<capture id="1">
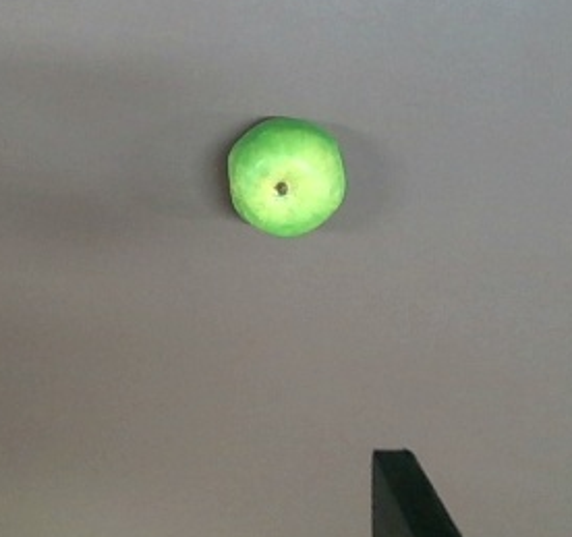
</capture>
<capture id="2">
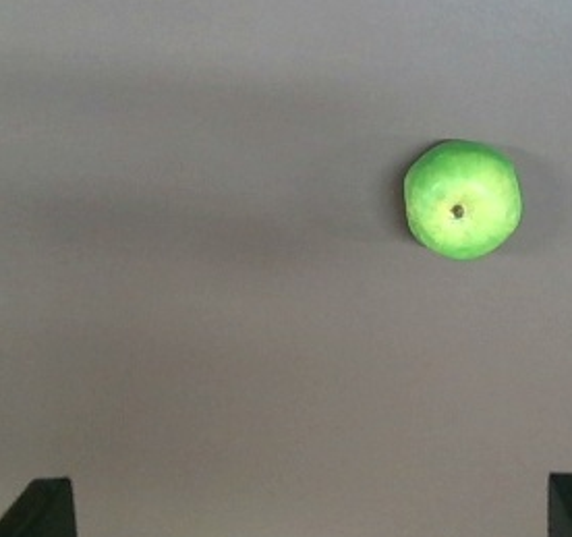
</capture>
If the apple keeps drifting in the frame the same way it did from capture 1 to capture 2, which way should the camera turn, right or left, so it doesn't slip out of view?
Right
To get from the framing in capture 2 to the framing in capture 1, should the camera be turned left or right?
Right
